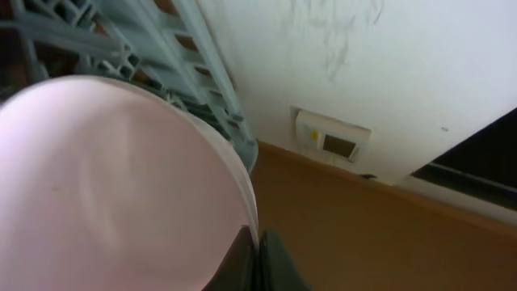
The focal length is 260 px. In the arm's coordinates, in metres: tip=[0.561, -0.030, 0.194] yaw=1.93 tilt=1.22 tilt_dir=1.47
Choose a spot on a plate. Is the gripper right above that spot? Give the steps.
Plate: at (105, 178)
Where the gripper would land: (65, 161)
Error right in the image ≈ 0.006 m
Error up in the image ≈ -0.016 m
Image right, in the arm's axes = (cos(yaw), sin(yaw)) = (cos(1.93), sin(1.93)) = (-0.352, 0.936)
Image up, in the arm's axes = (-sin(yaw), cos(yaw)) = (-0.936, -0.352)
Move = error right × image right + error up × image up = 0.006 × (-0.352, 0.936) + (-0.016) × (-0.936, -0.352) = (0.013, 0.011) m
Target = tip + move = (0.561, -0.030) + (0.013, 0.011) = (0.574, -0.019) m
Length of the move = √(0.013² + 0.011²) = 0.017 m
Lined up (within 0.02 m)? 0.017 < 0.02, so yes
